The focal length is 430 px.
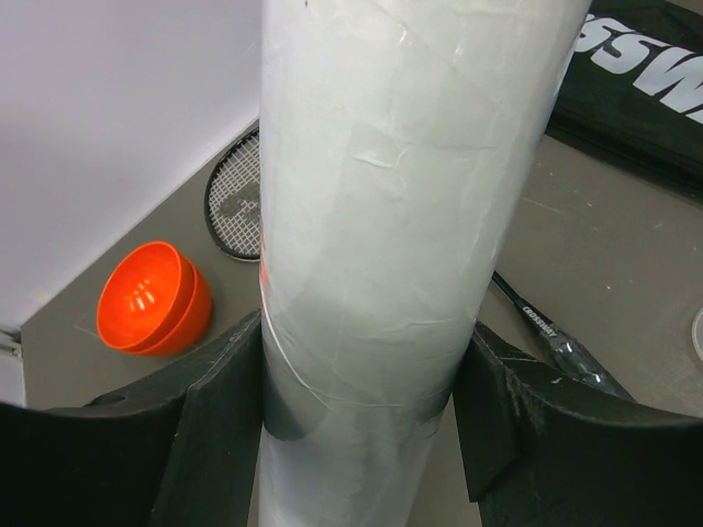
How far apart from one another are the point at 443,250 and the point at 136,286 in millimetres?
441

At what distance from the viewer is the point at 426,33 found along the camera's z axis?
0.219 ft

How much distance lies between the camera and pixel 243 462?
11.1cm

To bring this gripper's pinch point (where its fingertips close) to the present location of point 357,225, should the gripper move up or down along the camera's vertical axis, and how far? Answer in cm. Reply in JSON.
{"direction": "up", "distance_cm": 2.7}

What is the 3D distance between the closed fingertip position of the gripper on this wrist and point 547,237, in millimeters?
271

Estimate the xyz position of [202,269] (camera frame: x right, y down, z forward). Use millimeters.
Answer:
(-188, 6, 520)

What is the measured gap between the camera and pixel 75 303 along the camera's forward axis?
0.599 m

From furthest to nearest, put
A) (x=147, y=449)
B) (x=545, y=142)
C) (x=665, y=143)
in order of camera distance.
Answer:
(x=545, y=142) > (x=665, y=143) > (x=147, y=449)

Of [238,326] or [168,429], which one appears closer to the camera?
[168,429]

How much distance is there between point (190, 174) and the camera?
643 mm

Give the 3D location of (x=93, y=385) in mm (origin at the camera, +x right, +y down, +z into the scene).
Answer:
(-310, 143, 501)

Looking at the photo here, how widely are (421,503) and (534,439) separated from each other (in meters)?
0.272

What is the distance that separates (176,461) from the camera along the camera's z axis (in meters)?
0.071

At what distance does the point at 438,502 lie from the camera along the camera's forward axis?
0.984ft

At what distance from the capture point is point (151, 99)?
57.7 centimetres

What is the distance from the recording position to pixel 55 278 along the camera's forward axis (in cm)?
63.7

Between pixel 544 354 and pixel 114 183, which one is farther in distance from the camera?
pixel 114 183

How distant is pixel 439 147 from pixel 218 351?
69mm

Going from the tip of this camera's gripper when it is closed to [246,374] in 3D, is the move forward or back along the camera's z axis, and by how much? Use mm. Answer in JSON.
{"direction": "back", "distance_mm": 37}

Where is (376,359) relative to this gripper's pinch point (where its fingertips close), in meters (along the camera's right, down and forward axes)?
(0.003, 0.003, -0.051)

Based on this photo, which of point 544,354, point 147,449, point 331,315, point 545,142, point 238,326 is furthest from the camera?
point 545,142

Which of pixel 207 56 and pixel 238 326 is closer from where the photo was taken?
pixel 238 326

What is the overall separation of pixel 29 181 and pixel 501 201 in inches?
26.01

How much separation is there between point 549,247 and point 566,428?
1.071 feet

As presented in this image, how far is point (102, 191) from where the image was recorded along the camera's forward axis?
609mm

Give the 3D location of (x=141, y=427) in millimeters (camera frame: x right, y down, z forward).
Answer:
(-31, 23, 60)

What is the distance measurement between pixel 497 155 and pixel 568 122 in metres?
0.382
